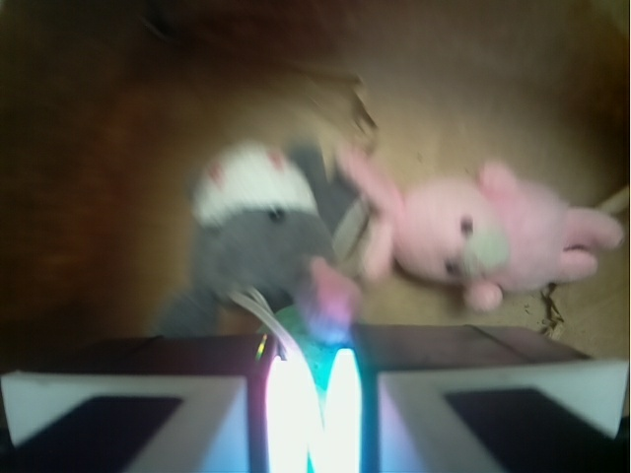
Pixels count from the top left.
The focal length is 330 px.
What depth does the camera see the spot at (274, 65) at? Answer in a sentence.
Relative to the camera, the spot at (274, 65) sits at a depth of 13.7 centimetres.
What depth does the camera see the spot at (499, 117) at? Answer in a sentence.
Relative to the camera, the spot at (499, 117) sits at a depth of 13.8 centimetres.
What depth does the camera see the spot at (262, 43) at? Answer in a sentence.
Relative to the camera, the spot at (262, 43) sits at a depth of 13.4 centimetres.
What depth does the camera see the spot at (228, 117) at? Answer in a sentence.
Relative to the camera, the spot at (228, 117) sits at a depth of 14.2 centimetres.
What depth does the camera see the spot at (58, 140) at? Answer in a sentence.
Relative to the camera, the spot at (58, 140) sits at a depth of 10.8 centimetres.
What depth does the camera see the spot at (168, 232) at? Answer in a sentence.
Relative to the camera, the spot at (168, 232) sits at a depth of 14.3 centimetres.
